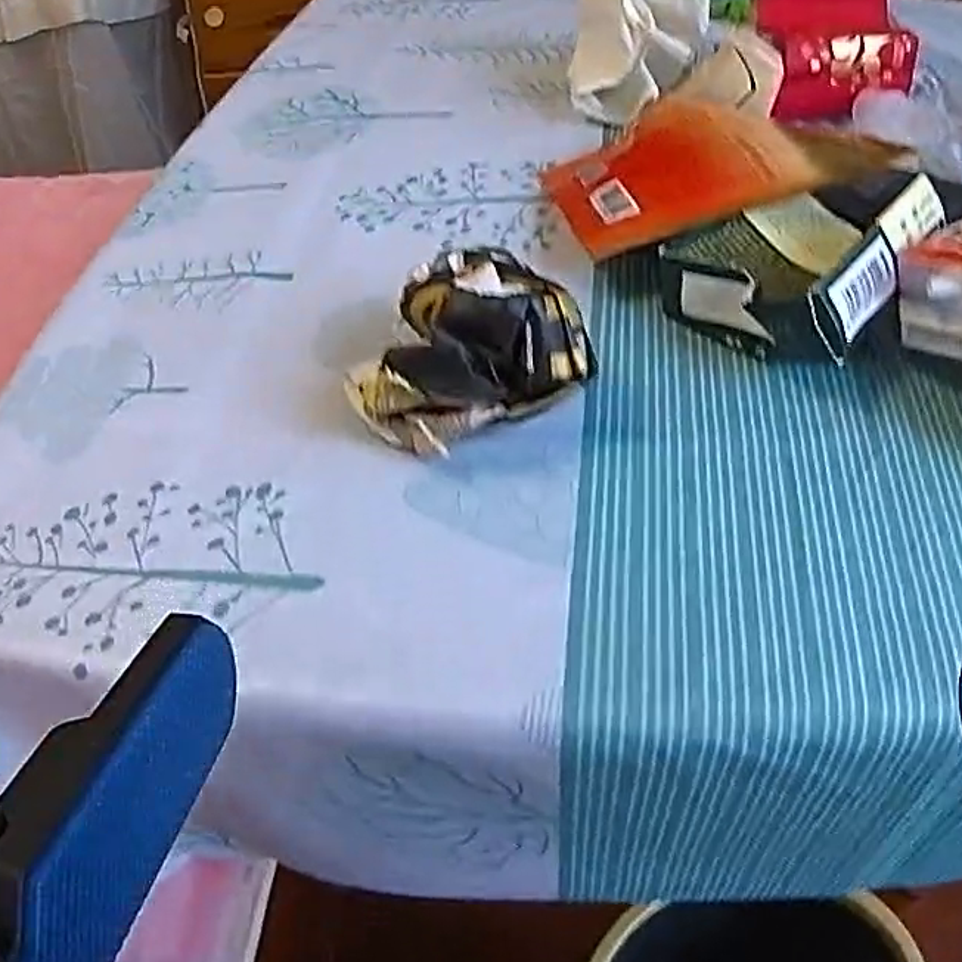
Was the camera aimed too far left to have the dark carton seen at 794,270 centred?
yes

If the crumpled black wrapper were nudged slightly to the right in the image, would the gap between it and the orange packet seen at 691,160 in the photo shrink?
yes

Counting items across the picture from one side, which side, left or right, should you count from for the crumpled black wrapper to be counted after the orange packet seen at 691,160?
right

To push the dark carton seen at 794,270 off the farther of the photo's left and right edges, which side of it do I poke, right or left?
right

